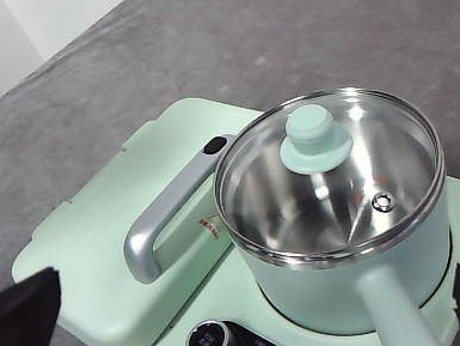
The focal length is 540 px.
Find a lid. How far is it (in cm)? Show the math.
Pixel: (333, 176)
Edge pixels: (219, 210), (439, 145)
Size in the image = √((439 - 219)² + (210 - 145)²) = 229 px
Actual size ≈ 15.0 cm
Distance = focal length · actual size / size in the image = 540 · 15.0 / 229 = 35.4 cm
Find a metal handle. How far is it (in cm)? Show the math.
Pixel: (145, 230)
Edge pixels: (132, 275), (198, 152)
Size in the image = √((198 - 132)² + (275 - 152)²) = 140 px
Actual size ≈ 10.9 cm
Distance = focal length · actual size / size in the image = 540 · 10.9 / 140 = 42.0 cm
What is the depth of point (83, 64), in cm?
92.1
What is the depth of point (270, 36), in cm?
80.0
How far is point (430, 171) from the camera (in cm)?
33.3
